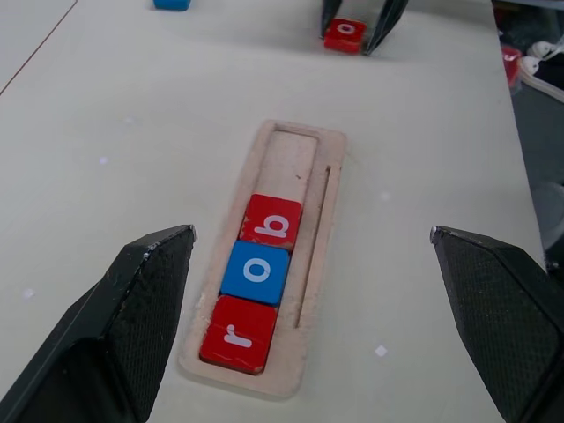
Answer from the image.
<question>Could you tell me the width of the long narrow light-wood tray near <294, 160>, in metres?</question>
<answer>roughly 0.060 m</answer>
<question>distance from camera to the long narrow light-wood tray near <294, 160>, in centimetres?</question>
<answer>roughly 22.7 cm</answer>
